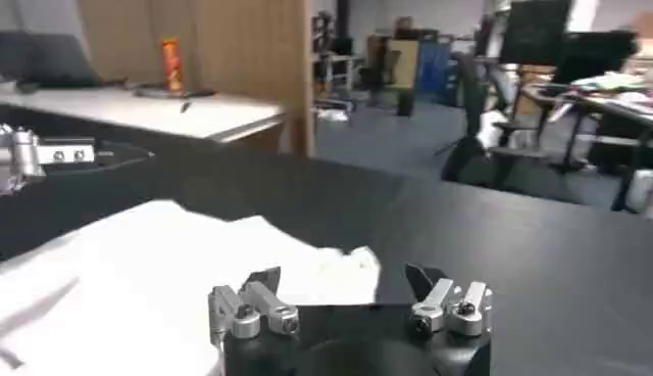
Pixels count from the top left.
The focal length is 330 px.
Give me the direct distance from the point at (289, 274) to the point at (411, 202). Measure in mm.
roughly 255mm
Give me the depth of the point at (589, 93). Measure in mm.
roughly 1706mm
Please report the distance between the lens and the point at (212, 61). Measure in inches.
roughly 61.4in
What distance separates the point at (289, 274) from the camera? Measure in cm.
roughly 31.6cm
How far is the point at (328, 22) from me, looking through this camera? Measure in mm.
roughly 3901mm
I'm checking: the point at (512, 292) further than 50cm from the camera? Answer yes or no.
no
